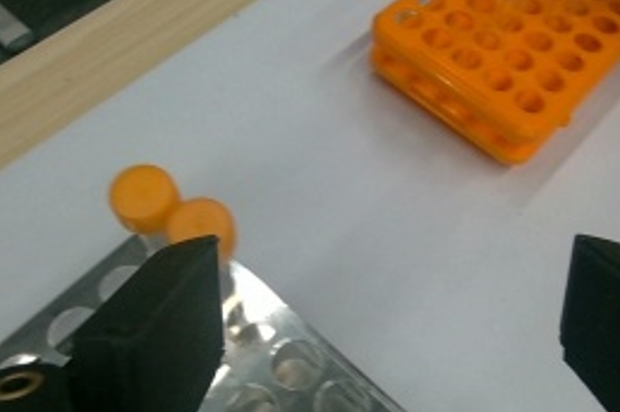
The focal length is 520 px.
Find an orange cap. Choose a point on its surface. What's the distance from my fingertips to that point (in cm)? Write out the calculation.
Where the fingertips would meet: at (394, 264), depth ≈ 11.2 cm
Orange cap: at (144, 195), depth ≈ 16.3 cm
Forward = object depth − fingertip depth = 16.3 − 11.2 = 5.1 cm
Right of the fingertips ≈ -7.4 cm
Down from the fingertips ≈ -1.9 cm
Straight-line distance = √(forward² + right² + down²) = √(5.1² + (-7.4)² + (-1.9)²) = 9.2 cm
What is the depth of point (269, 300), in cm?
20.5
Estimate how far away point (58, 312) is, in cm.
19.8
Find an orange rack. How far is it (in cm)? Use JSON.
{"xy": [494, 56], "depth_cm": 30.5}
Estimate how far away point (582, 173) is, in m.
0.33
